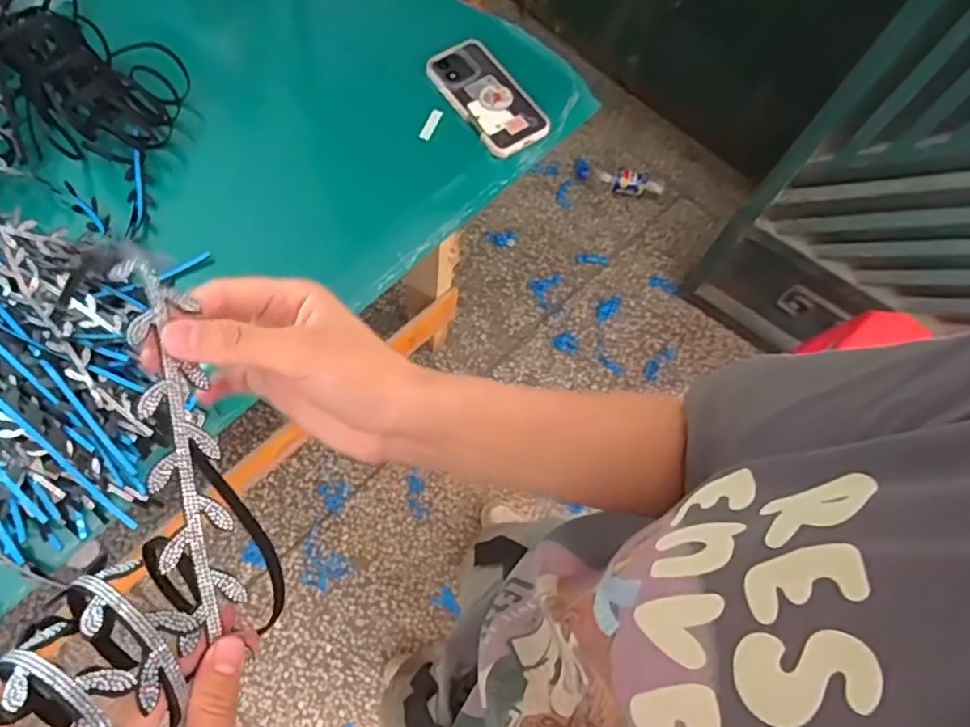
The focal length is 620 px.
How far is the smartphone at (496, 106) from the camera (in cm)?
75.5
